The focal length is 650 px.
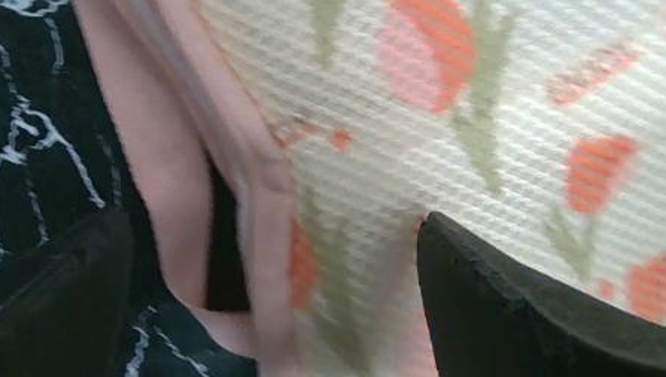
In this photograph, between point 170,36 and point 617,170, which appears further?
point 617,170

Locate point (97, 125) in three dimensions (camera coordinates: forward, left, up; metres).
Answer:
(0.160, 0.060, 0.016)

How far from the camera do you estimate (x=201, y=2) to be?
0.389ft

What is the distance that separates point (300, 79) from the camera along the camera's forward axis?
129 mm

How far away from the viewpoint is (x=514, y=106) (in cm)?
14.6

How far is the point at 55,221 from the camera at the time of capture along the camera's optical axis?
6.52 inches

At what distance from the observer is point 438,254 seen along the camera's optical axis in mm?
136

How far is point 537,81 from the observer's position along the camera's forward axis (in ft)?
0.475

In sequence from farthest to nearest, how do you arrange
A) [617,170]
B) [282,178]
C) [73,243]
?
1. [617,170]
2. [282,178]
3. [73,243]

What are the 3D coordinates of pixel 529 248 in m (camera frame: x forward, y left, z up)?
(0.160, -0.047, -0.014)

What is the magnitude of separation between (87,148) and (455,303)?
0.324 ft

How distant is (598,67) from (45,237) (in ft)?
0.469

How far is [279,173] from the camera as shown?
0.138m

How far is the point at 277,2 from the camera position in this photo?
12.1 centimetres

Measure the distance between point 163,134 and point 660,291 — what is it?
0.136 meters

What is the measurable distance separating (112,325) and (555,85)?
0.363ft

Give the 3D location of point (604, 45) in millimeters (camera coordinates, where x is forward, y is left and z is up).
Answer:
(146, -60, 32)

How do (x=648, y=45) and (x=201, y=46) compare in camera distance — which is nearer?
(x=201, y=46)

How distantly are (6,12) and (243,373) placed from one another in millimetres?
119

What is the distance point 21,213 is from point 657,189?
0.529 feet

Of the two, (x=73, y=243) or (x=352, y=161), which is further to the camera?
(x=352, y=161)

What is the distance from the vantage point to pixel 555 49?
143mm

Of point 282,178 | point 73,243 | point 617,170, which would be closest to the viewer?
point 73,243
